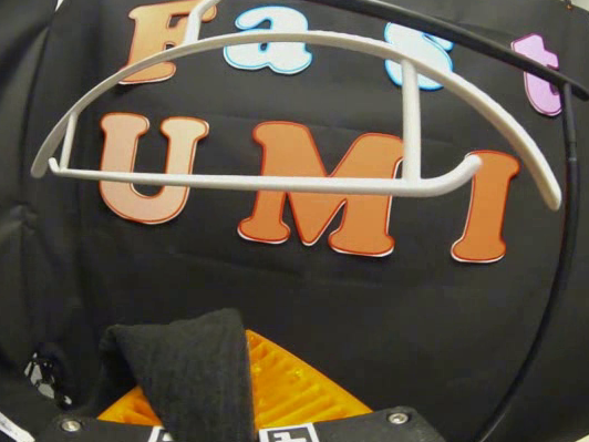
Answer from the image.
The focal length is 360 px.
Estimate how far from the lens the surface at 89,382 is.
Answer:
The surface at 89,382 sits about 0.887 metres away.
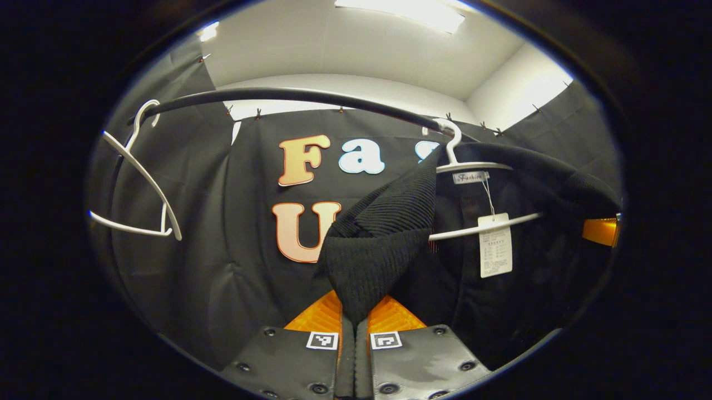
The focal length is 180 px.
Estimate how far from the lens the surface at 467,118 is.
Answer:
The surface at 467,118 sits about 1.722 metres away.
